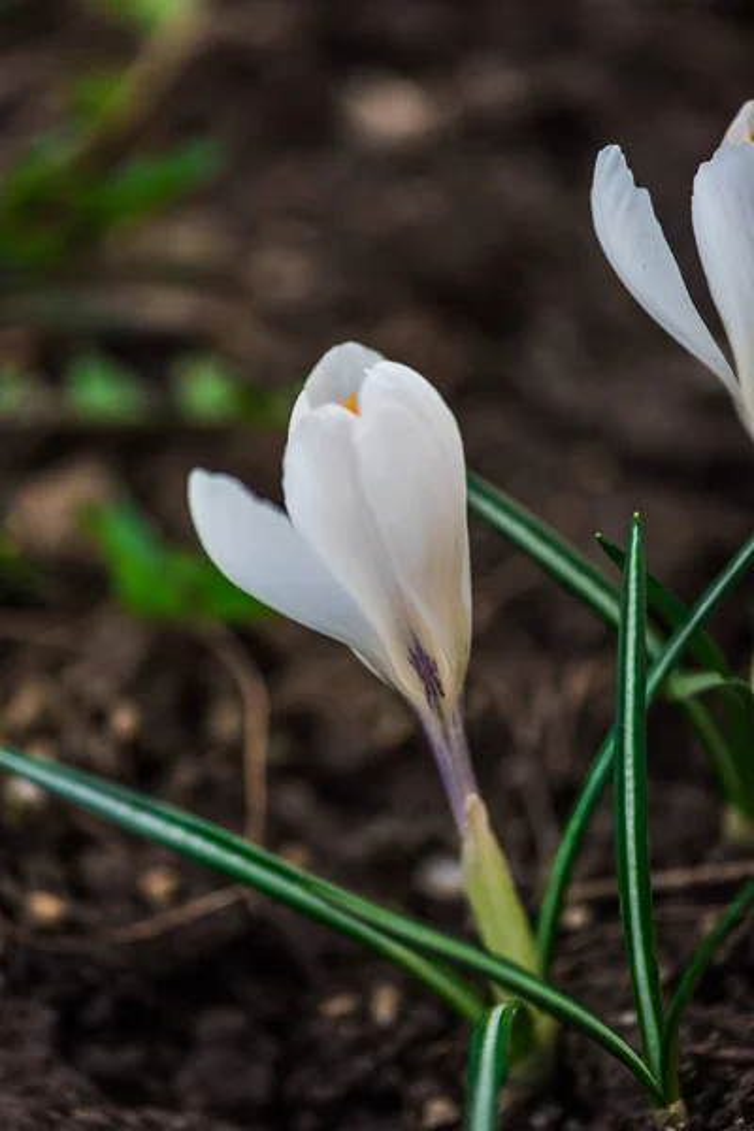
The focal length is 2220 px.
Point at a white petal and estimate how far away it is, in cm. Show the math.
Position in the image: (419, 498)
Edge pixels: (389, 362), (460, 683)
Size in the image = √((460 - 389)² + (683 - 362)²) = 329 px
Actual size ≈ 3.3 cm
Distance = focal length · actual size / size in the image = 2220 · 3.3 / 329 = 22.3 cm
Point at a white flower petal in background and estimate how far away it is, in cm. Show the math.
Position in the image: (649, 261)
Edge pixels: (596, 163), (734, 394)
Size in the image = √((734 - 596)² + (394 - 163)²) = 269 px
Actual size ≈ 2.8 cm
Distance = focal length · actual size / size in the image = 2220 · 2.8 / 269 = 23.1 cm
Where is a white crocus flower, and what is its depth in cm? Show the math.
Position in the image: (366, 536)
Edge pixels: (313, 370), (460, 826)
Size in the image = √((460 - 313)² + (826 - 370)²) = 479 px
Actual size ≈ 5.0 cm
Distance = focal length · actual size / size in the image = 2220 · 5.0 / 479 = 23.2 cm
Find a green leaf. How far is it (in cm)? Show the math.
Position in the image: (638, 805)
Edge pixels: (632, 523), (655, 1071)
Size in the image = √((655 - 632)² + (1071 - 523)²) = 548 px
Actual size ≈ 5.8 cm
Distance = focal length · actual size / size in the image = 2220 · 5.8 / 548 = 23.5 cm
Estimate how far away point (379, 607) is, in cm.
23.4
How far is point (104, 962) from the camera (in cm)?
29.6
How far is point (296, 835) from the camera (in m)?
0.33
